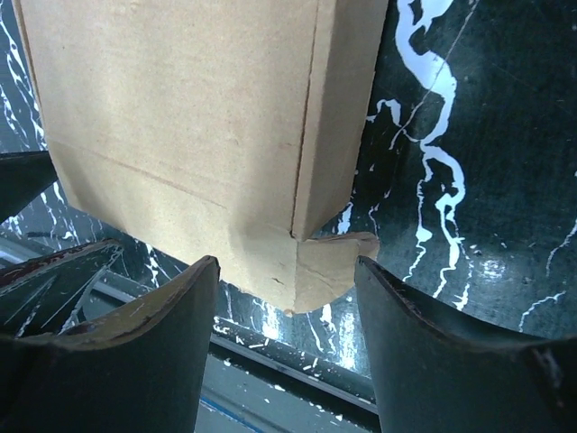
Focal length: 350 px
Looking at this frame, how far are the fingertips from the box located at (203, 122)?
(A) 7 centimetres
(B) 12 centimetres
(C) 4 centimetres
A
